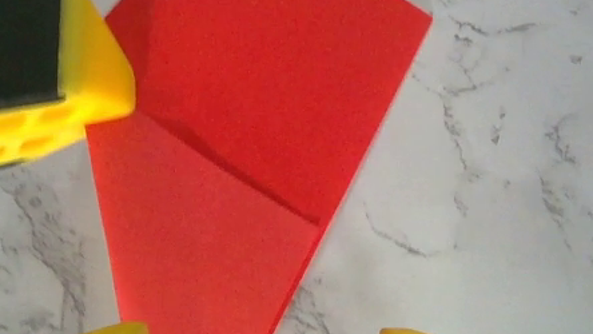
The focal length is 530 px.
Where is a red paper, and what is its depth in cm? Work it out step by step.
Position in the image: (269, 52)
Edge pixels: (100, 126), (319, 239)
Size in pixels = √((319 - 100)² + (239 - 126)²) = 246 px
True size ≈ 7.8 cm
Distance from the camera = focal length · true size / size in pixels = 530 · 7.8 / 246 = 16.8 cm
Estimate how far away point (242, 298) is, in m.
0.159
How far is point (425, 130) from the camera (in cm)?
18.6
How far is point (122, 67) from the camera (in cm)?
15.1
